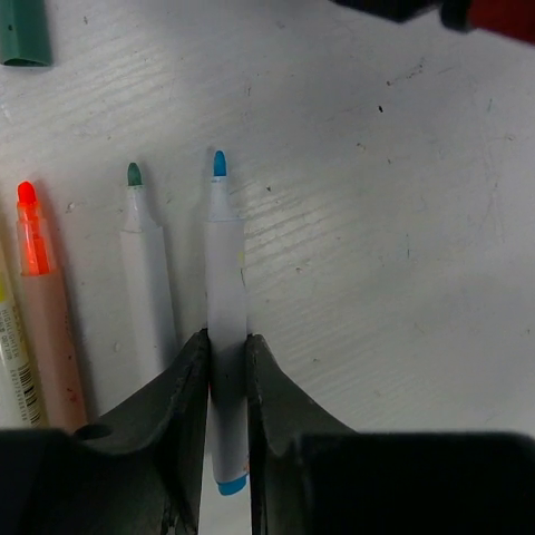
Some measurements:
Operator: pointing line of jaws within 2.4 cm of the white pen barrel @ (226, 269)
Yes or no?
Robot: no
